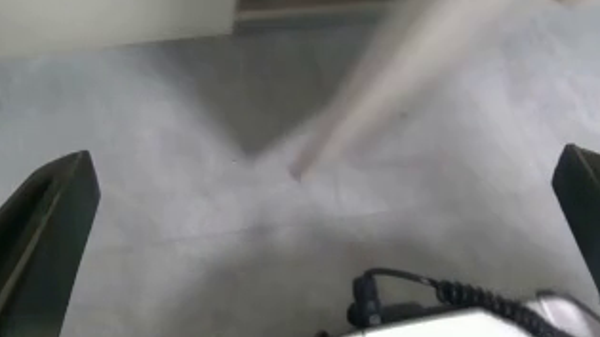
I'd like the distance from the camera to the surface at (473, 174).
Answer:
87.0 cm, roughly.
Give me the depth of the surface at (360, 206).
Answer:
Depth: 83.3 cm.
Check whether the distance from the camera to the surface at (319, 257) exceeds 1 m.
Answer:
no
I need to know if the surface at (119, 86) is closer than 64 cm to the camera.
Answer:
no
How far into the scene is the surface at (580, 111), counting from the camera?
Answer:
Around 92.6 cm.
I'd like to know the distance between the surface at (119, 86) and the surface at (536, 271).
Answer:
Just about 61.4 cm.
